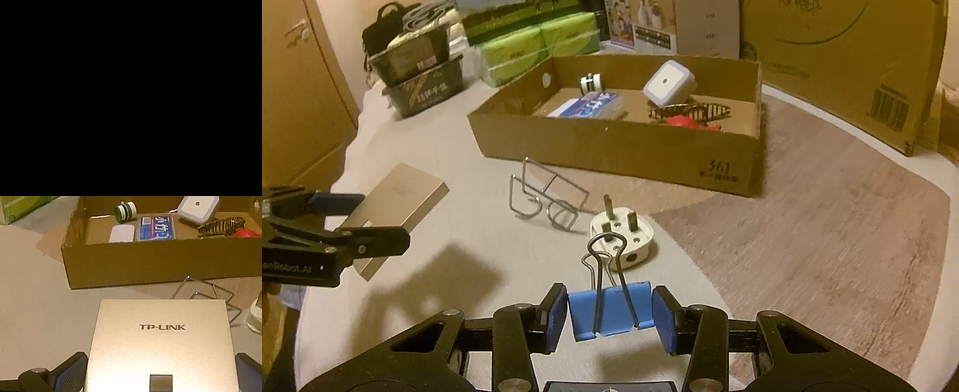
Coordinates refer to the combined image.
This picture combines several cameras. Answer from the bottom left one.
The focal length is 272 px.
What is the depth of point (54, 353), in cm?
26.7
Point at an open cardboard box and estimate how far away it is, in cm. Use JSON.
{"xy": [183, 268], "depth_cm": 34.4}
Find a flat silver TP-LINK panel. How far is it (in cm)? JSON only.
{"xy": [165, 344], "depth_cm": 15.0}
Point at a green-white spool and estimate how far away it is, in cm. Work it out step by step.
Location: (126, 210)
Endpoints: (114, 214), (136, 209)
Span in pixels = √((136 - 114)² + (214 - 209)²) = 23 px
Physical span ≈ 4.1 cm
Distance from the camera = focal length · physical span / span in pixels = 272 · 4.1 / 23 = 48.5 cm
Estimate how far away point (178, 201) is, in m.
0.501
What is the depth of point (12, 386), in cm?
8.4
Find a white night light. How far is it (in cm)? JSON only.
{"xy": [199, 204], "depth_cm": 46.0}
